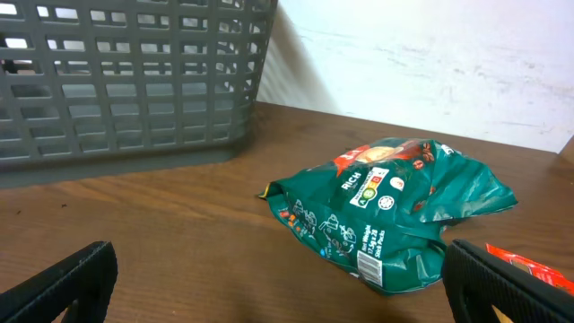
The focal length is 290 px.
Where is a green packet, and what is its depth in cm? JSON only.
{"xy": [368, 206], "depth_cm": 24.3}
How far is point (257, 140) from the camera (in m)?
0.482
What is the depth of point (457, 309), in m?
0.088
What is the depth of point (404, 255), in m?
0.230
